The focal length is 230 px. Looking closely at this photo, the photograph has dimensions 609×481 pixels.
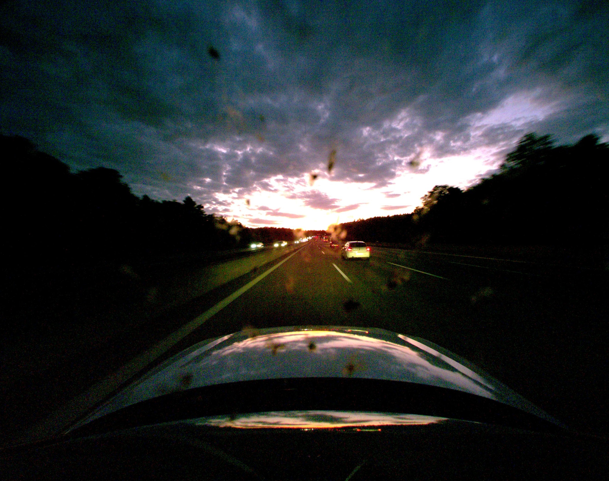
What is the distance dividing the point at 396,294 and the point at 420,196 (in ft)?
218

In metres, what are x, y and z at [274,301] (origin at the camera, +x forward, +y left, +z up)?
(5.69, 0.87, -1.53)

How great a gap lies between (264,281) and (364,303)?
427 centimetres

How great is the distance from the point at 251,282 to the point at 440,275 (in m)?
7.35

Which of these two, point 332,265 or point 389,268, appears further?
point 332,265

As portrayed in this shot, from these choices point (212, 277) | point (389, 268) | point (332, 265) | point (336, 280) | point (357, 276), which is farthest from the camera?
point (332, 265)

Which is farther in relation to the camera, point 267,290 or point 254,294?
point 267,290

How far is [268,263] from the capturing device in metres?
14.9

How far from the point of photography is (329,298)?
5.81m

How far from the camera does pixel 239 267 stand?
10.5m

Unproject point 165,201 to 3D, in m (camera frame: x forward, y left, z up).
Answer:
(75.42, 47.35, 12.22)

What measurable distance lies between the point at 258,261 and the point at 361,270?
6.47 metres

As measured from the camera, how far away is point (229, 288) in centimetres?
727

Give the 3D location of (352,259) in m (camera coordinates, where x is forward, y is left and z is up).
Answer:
(17.25, -3.33, -1.50)

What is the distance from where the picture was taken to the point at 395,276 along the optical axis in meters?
9.00

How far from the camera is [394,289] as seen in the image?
676 cm

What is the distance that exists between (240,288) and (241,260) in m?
3.96

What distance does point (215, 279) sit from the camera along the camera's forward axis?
7.74 m

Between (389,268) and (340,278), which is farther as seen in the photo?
(389,268)

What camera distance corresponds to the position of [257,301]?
5.66 metres

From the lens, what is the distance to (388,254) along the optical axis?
21.5 metres

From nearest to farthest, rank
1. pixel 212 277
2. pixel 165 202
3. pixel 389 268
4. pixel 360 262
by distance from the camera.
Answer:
1. pixel 212 277
2. pixel 389 268
3. pixel 360 262
4. pixel 165 202

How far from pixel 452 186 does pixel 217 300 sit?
218 ft
